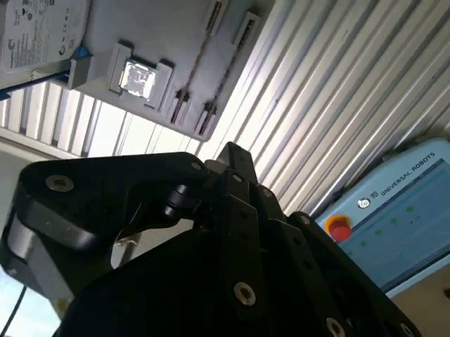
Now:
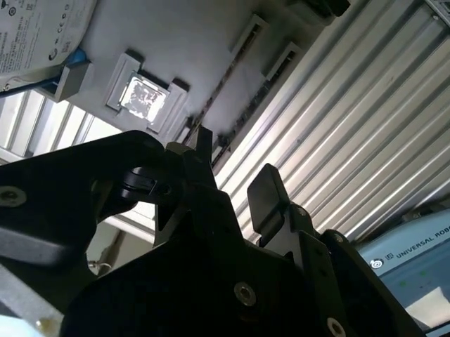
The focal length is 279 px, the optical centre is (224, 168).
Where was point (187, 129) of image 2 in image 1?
[176, 99]
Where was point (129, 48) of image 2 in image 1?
[121, 39]
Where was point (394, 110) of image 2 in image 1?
[355, 60]
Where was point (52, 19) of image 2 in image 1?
[58, 21]
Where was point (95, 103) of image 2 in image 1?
[101, 89]
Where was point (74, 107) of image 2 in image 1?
[85, 96]
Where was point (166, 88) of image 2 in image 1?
[155, 67]
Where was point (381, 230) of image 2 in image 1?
[367, 174]
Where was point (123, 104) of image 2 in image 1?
[122, 86]
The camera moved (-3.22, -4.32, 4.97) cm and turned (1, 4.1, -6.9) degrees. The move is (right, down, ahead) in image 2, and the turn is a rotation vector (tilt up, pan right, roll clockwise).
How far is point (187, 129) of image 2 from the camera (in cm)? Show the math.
Same point in image 1: (176, 99)
Lens distortion: small
Corrected for the turn = (176, 99) rotated by (-1, -4.1, 6.9) degrees = (164, 97)
Parallax in y = 97 - 129 = -32 px
Pixels from centre = 97 - 168 = -71 px
Depth = (focal length * move down - pixels from centre * move ahead) / parallax = (279 * (-4.32) - (-71) * 4.97) / (-32) = (-1205.28 - (-352.87)) / (-32) = -852.41 / (-32) = 26.6 cm
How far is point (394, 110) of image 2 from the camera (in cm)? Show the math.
Same point in image 1: (355, 60)
Lens distortion: small
Corrected for the turn = (355, 60) rotated by (-1, -4.1, 6.9) degrees = (342, 84)
Parallax in x = 342 - 394 = -52 px
Pixels from centre = 342 - 224 = 118 px
Depth = (focal length * move right - pixels from centre * move ahead) / parallax = (279 * (-3.22) - 118 * 4.97) / (-52) = (-898.38 - 586.46) / (-52) = -1484.84 / (-52) = 28.6 cm
